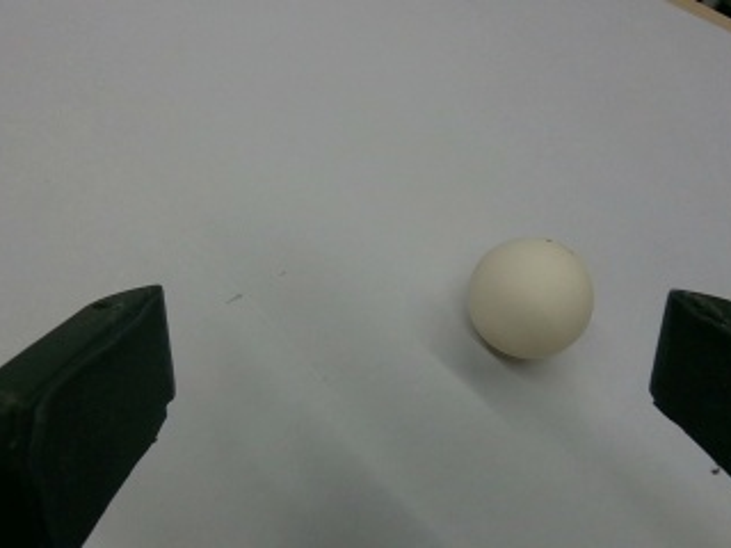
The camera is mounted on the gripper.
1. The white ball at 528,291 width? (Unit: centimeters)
3.8
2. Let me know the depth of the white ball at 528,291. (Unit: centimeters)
15.1
